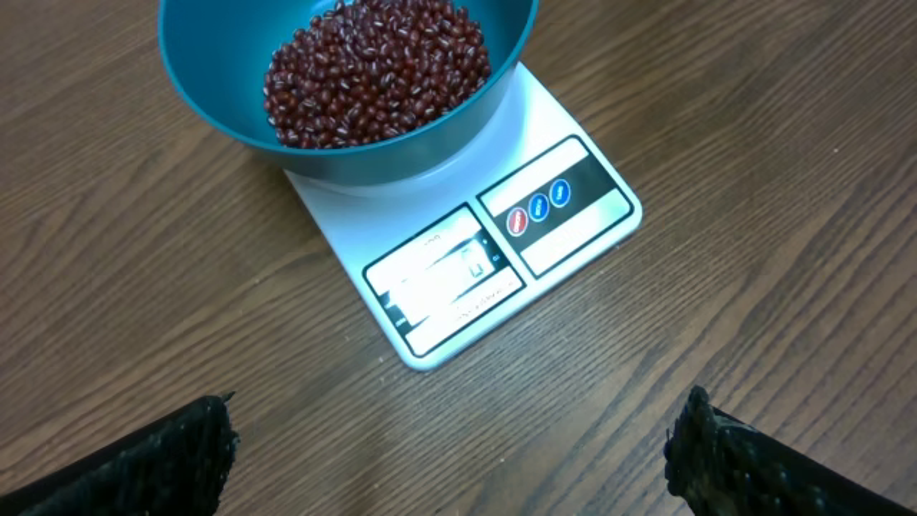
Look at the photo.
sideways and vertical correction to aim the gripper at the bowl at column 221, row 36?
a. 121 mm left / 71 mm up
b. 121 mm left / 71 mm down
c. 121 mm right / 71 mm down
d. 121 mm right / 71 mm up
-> a
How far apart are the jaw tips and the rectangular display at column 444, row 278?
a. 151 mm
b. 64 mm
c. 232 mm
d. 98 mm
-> a
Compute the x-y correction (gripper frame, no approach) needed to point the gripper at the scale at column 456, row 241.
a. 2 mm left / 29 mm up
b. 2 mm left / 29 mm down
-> b
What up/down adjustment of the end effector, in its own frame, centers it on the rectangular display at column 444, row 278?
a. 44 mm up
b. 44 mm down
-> b
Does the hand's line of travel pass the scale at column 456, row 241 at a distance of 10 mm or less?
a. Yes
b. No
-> b
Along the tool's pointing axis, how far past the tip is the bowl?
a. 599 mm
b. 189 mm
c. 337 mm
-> b
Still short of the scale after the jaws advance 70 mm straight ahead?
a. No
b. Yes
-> b
